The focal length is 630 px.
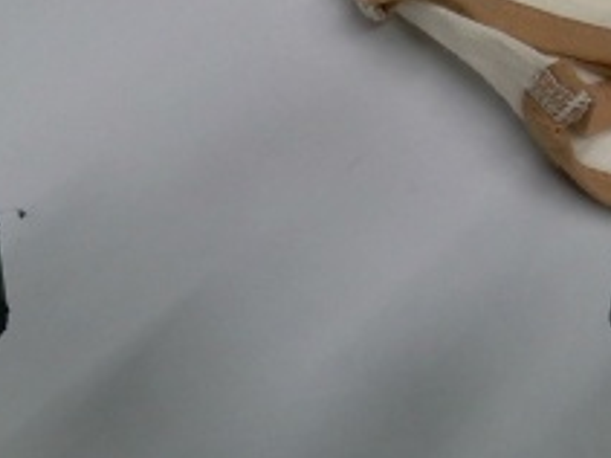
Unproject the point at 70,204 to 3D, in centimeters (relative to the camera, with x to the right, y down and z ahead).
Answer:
(-5.0, -0.5, 12.9)

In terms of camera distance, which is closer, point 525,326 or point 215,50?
point 525,326

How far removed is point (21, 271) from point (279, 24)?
0.278 ft

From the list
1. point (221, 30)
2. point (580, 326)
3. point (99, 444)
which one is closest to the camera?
point (99, 444)

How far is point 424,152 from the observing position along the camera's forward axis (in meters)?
0.14

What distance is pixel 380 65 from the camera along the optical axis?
153mm

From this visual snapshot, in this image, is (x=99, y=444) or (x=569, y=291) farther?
(x=569, y=291)

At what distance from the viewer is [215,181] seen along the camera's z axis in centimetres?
13.5

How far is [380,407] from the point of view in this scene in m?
0.12

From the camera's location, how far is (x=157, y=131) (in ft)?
0.46

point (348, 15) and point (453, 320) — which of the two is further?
point (348, 15)

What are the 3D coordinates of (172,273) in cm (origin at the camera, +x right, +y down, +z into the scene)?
(-2.7, 0.9, 12.5)

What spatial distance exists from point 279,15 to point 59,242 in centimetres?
7.8

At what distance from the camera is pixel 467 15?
0.493ft

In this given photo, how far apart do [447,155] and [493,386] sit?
5.1 centimetres

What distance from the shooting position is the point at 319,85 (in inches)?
5.84

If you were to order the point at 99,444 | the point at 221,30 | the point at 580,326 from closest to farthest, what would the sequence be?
the point at 99,444 → the point at 580,326 → the point at 221,30

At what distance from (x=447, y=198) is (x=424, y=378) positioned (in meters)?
0.04

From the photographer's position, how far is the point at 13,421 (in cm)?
11.0

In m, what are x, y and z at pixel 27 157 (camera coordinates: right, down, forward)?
(-0.061, -0.016, 0.133)

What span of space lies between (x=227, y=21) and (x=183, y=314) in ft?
0.25

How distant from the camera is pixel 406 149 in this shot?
5.65 inches
